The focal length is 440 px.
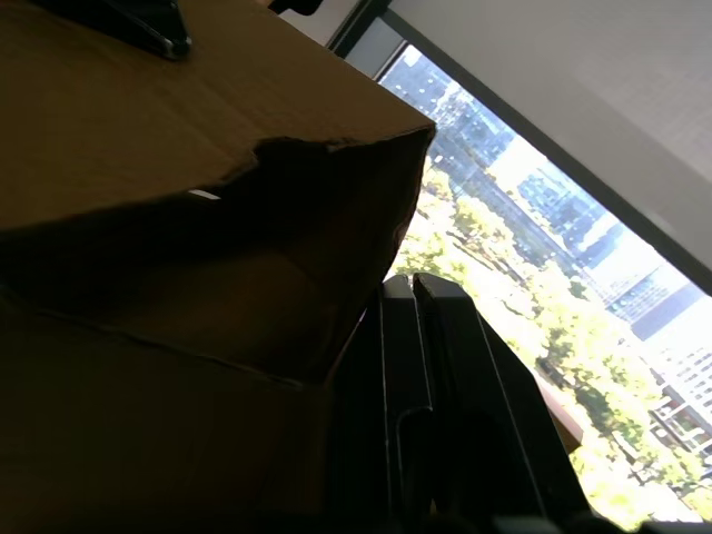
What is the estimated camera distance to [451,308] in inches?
2.95

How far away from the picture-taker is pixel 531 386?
6.5 cm

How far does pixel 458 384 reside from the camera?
6.4 cm

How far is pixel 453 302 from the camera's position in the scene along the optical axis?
77mm

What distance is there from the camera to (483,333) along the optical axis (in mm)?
71

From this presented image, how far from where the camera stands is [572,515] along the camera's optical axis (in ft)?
0.182

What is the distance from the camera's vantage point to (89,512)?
0.080 metres

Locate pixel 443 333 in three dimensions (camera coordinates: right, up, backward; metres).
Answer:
(0.014, -0.011, -0.070)

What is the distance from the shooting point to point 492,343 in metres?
0.070

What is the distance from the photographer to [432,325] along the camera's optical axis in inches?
2.90

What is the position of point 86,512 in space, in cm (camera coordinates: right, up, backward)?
(-5.0, -4.5, -8.0)
